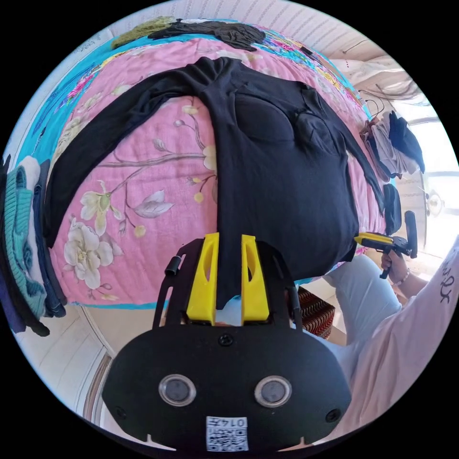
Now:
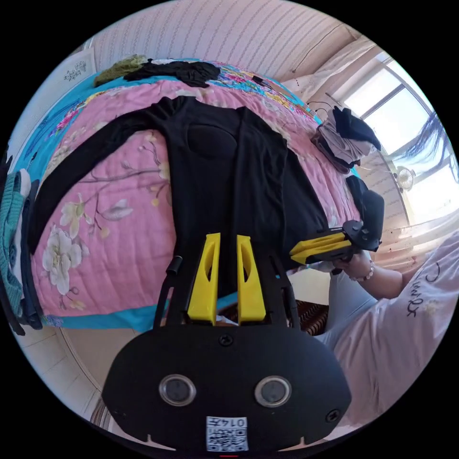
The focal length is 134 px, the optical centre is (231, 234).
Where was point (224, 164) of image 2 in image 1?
[279, 158]
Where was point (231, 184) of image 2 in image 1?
[283, 185]
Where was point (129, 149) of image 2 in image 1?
[162, 124]
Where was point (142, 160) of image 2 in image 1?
[181, 140]
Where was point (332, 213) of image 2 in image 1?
[363, 223]
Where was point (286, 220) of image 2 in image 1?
[324, 230]
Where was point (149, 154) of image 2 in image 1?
[189, 132]
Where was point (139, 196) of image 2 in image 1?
[179, 189]
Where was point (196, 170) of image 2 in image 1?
[248, 163]
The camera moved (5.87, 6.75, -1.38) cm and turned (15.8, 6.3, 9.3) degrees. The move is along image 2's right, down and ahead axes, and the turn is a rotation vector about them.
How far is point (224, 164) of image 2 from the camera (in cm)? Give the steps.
Match in image 1: (279, 158)
Lens distortion: too large to triangulate
Estimated depth ~ 27.3 cm
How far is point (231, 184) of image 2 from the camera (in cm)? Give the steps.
Match in image 1: (283, 185)
Lens distortion: too large to triangulate
Estimated depth ~ 26.9 cm
